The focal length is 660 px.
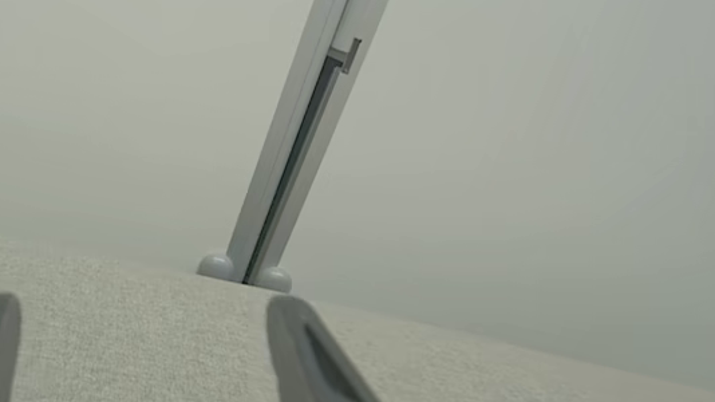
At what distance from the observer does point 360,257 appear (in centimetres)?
81.5

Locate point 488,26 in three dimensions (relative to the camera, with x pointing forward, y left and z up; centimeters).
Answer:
(73.9, -12.4, 17.4)

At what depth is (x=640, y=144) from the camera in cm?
83.1

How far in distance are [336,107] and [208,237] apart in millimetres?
202

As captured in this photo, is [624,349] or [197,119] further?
[624,349]

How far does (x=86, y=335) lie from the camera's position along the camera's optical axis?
316 millimetres

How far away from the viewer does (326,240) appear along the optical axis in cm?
79.4

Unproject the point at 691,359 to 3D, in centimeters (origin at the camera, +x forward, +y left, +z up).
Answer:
(97.0, -41.9, -20.8)

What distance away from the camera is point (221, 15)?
66.5cm

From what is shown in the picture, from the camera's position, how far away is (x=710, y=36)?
80.1cm

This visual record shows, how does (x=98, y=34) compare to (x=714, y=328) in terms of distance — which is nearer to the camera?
(x=98, y=34)

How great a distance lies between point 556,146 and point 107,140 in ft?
1.606

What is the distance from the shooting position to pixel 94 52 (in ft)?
2.114

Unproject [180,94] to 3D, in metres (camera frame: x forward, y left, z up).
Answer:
(0.683, 0.182, 0.115)

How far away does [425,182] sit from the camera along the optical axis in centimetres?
79.3

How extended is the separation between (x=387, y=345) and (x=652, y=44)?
50.9 cm

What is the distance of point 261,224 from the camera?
30.30 inches

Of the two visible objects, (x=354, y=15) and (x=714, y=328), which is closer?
(x=354, y=15)

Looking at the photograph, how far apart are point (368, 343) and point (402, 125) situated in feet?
1.222

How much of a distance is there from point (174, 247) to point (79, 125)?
0.179 meters

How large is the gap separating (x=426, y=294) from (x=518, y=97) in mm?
248
